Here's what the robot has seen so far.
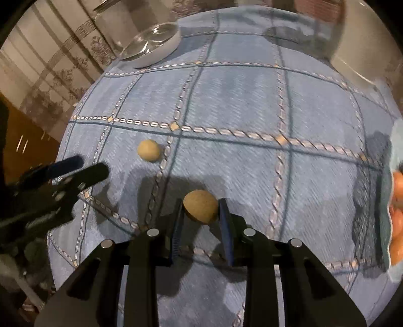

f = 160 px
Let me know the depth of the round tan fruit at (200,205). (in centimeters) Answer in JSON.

{"answer_cm": 10.9}

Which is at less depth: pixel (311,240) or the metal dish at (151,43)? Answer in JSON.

{"answer": "pixel (311,240)"}

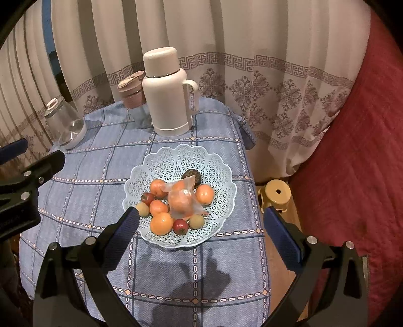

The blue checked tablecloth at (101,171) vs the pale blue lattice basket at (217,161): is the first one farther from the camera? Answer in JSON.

{"answer": true}

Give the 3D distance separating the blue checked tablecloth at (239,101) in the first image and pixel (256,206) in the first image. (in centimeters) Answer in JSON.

{"answer_cm": 12.4}

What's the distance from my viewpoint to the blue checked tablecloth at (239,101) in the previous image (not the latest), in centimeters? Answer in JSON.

{"answer_cm": 17.3}

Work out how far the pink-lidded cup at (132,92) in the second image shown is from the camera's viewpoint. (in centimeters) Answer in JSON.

{"answer_cm": 35.9}

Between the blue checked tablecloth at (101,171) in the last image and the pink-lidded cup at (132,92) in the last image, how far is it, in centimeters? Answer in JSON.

{"answer_cm": 23.7}

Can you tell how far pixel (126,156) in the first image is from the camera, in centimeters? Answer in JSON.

{"answer_cm": 19.2}

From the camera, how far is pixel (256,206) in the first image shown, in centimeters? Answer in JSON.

{"answer_cm": 13.7}

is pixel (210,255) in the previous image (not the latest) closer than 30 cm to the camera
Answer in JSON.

{"answer": true}

